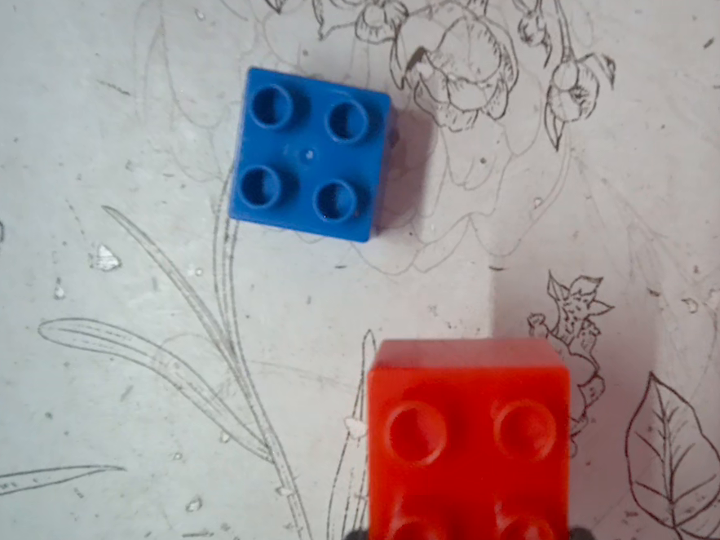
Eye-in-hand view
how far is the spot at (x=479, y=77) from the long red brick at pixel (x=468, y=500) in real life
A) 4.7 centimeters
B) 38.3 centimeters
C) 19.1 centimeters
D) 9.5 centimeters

D) 9.5 centimeters

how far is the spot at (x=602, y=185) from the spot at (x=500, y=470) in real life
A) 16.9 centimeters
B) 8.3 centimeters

B) 8.3 centimeters

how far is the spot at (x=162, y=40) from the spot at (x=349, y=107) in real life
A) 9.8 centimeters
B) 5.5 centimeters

B) 5.5 centimeters

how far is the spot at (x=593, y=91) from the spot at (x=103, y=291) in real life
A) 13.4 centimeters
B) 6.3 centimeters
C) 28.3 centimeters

A) 13.4 centimeters

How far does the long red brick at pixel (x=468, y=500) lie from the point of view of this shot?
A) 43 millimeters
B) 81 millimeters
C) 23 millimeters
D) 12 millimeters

B) 81 millimeters

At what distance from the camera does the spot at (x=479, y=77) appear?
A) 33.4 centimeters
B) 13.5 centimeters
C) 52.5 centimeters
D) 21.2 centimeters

B) 13.5 centimeters

